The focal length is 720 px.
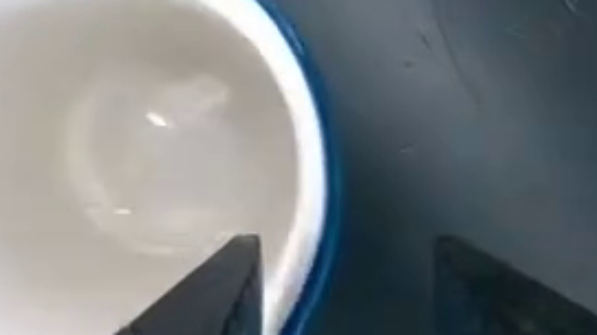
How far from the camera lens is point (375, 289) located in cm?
21.3

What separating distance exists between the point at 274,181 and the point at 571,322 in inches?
4.61

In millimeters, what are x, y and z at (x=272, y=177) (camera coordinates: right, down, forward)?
(-7, 2, 188)

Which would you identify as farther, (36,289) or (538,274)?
(538,274)

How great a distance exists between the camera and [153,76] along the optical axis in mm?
182

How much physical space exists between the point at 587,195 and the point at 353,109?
2.86 inches

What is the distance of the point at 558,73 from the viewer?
0.680 ft

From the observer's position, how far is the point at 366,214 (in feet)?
0.69

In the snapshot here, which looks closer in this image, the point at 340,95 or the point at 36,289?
the point at 36,289

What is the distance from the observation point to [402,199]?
0.21 meters

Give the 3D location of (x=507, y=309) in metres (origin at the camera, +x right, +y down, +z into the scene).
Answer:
(0.023, 0.016, 0.080)

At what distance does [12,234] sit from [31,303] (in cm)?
1.7

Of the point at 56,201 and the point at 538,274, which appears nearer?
the point at 56,201

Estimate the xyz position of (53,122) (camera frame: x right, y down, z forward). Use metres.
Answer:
(-0.061, -0.011, 0.175)

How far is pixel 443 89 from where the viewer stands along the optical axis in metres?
0.21

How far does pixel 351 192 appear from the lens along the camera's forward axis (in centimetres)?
21.0

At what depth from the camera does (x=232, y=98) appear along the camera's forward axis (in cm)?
18.5

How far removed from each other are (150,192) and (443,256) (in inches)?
4.20

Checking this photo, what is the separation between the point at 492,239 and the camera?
21.1cm

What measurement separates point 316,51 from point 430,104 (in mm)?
37
